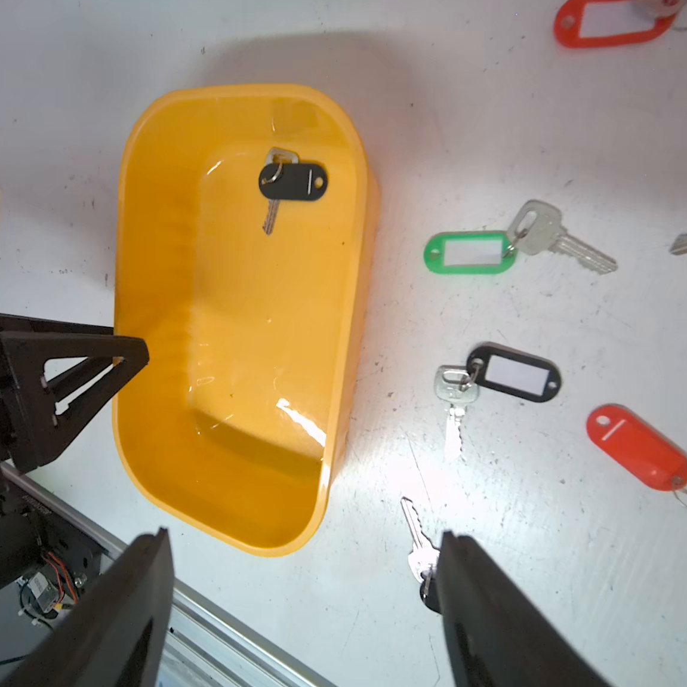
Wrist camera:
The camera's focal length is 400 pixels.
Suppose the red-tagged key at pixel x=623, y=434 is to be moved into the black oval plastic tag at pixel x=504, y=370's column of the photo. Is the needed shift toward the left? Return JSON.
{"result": "yes"}
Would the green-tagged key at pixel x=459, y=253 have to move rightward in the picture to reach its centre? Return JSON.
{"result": "no"}
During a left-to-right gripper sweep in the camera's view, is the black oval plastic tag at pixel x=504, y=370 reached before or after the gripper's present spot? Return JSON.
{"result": "after"}
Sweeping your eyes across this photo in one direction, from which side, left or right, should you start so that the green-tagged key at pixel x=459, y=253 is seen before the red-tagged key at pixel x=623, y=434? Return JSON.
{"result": "left"}
